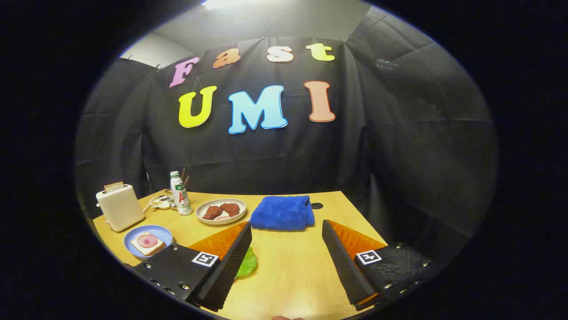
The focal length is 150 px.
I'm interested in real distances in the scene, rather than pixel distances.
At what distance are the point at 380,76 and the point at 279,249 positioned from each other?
1.018m

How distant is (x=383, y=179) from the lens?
0.679 metres

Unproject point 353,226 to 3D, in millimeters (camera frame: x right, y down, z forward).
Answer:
(192, 200, 358)

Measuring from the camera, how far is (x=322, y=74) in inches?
29.34

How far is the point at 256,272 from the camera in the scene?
0.205 metres

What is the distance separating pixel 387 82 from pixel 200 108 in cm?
113.3

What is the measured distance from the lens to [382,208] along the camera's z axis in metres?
0.678

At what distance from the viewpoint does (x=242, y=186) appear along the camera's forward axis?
82.3 centimetres

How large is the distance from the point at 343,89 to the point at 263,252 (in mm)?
1008

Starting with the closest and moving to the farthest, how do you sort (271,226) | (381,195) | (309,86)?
(271,226) → (381,195) → (309,86)

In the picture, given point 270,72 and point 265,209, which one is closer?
point 265,209

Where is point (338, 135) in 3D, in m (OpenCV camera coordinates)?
(0.304, -0.209, 0.815)

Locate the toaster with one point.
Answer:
(120, 207)

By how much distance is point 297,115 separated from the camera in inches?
30.73

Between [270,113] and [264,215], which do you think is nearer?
[264,215]

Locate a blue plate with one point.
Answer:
(132, 234)

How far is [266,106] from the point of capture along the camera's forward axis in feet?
2.500

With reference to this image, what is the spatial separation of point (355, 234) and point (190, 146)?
3.177 feet

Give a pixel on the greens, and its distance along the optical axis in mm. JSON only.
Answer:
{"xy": [246, 263], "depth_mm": 216}

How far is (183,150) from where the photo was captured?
763 millimetres
